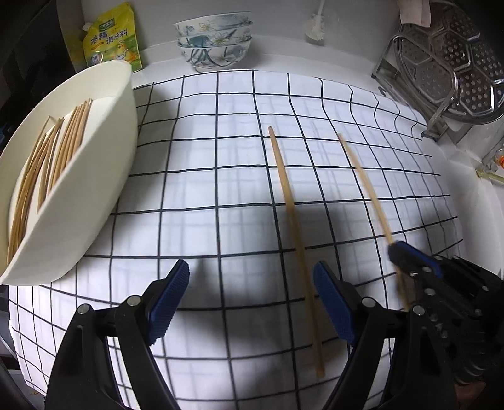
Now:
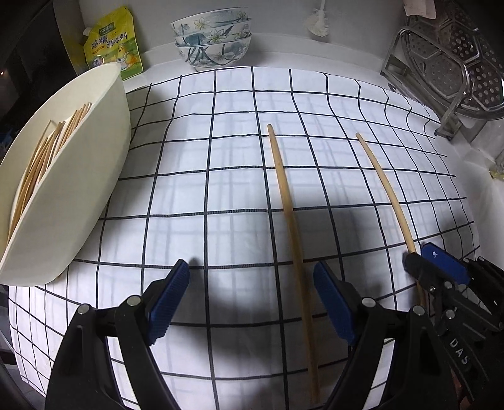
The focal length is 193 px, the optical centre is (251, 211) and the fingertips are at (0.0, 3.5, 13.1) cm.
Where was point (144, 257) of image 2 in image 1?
[159, 248]
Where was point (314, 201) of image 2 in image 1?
[312, 197]
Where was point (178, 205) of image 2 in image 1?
[190, 200]
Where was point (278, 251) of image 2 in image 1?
[282, 240]
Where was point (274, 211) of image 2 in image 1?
[277, 205]
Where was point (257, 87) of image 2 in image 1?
[257, 90]
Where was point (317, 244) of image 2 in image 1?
[316, 233]
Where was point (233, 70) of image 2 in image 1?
[235, 72]
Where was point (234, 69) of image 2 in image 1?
[236, 72]
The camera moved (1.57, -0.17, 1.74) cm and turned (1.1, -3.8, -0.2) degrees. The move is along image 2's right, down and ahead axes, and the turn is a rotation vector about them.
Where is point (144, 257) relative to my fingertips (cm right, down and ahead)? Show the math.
Same point in image 1: (159, 248)
Lens distortion: too large to triangulate
Depth ~ 12.3 cm
Right of the camera ~ -7.9 cm
Down from the camera ~ 3.3 cm
Offset = (right, down, depth) - fingertips = (-7.9, 3.3, 12.3) - (0.0, 3.5, 13.1) = (-7.9, -0.2, -0.8) cm
If I closed now, would that point be between the fingertips? no
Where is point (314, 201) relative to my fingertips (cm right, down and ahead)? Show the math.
Same point in image 1: (312, 197)
Lens distortion: too large to triangulate
Depth ~ 14.5 cm
Right of the camera ~ 4.9 cm
Down from the camera ~ -0.8 cm
Offset = (right, down, depth) - fingertips = (4.9, -0.8, 14.5) - (0.0, 3.5, 13.1) = (4.9, -4.3, 1.4) cm
If I closed now, would that point be between the fingertips? no
